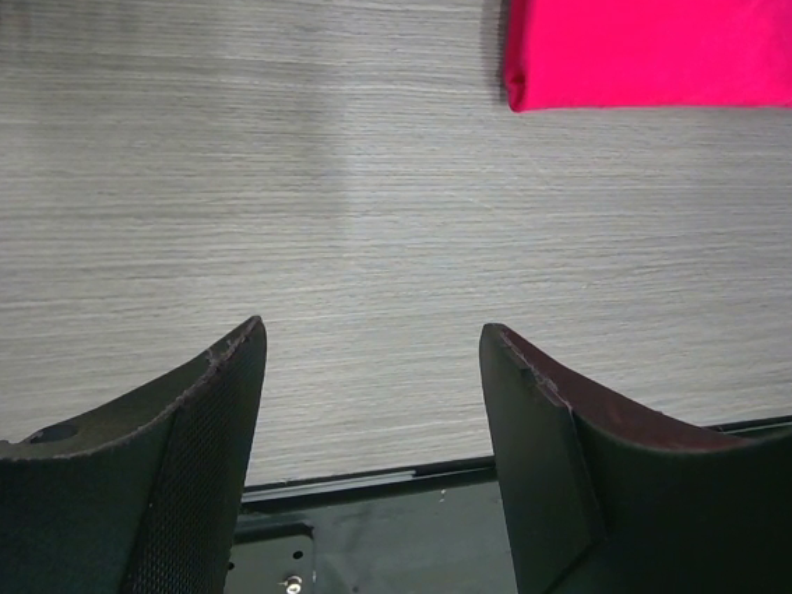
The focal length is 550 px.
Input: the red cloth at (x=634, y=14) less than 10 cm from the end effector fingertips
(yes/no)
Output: no
